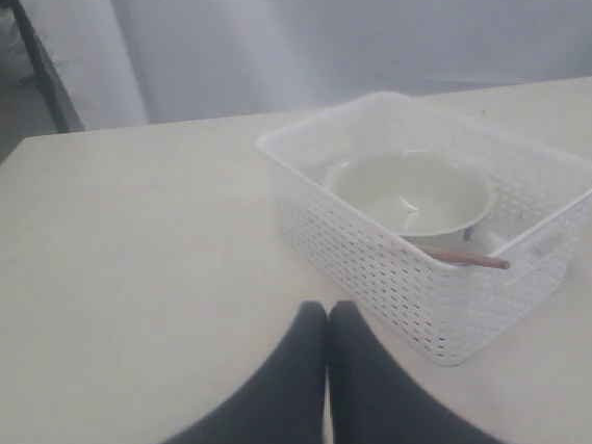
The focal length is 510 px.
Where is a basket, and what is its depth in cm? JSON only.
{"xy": [364, 266], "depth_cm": 33.5}
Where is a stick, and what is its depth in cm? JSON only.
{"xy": [467, 258], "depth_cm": 26.9}
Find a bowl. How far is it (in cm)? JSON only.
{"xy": [405, 193], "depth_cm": 47.2}
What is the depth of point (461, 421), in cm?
6.8
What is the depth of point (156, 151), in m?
0.611
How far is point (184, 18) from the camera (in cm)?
83.6
